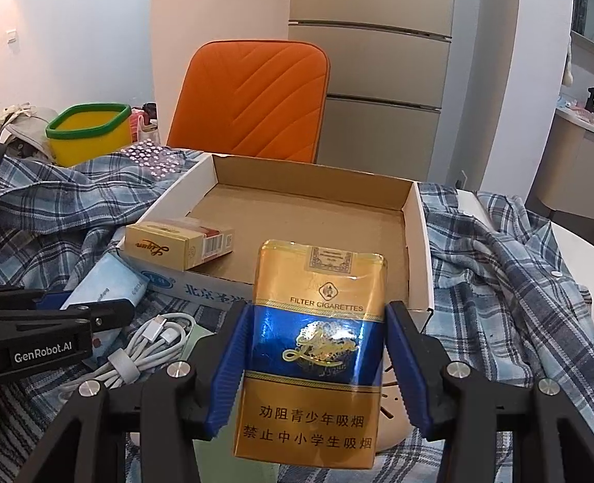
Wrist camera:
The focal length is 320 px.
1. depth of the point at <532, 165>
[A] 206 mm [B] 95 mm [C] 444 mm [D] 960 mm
D
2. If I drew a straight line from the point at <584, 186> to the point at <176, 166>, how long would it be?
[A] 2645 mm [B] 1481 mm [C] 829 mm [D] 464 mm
B
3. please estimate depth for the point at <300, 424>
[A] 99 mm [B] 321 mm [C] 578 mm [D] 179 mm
A
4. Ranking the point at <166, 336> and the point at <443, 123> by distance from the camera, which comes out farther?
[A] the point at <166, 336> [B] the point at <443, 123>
B
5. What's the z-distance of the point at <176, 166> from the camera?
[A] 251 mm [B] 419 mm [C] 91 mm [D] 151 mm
B
